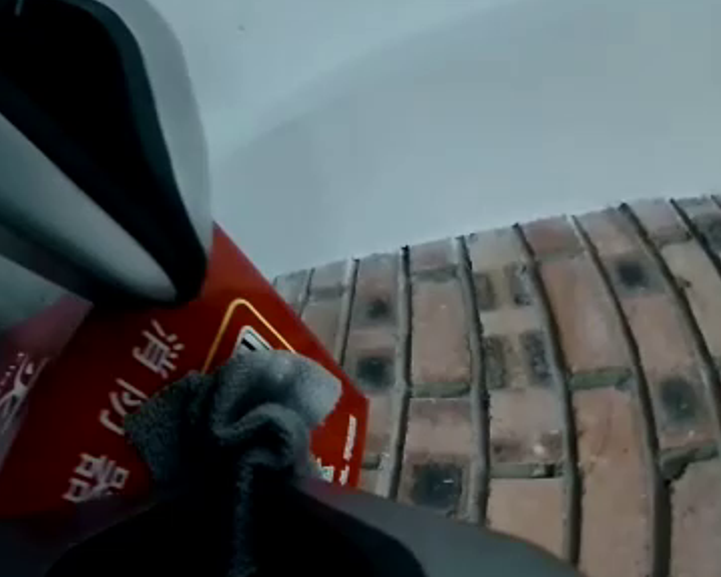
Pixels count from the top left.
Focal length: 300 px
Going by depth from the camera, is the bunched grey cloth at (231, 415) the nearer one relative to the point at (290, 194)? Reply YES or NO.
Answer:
YES
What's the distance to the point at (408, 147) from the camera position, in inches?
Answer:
around 11.9 in
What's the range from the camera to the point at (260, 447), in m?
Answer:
around 0.095 m
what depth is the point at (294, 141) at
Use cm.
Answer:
around 30.0 cm
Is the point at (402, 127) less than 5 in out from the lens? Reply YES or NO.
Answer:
NO
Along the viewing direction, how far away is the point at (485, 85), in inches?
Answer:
around 10.6 in
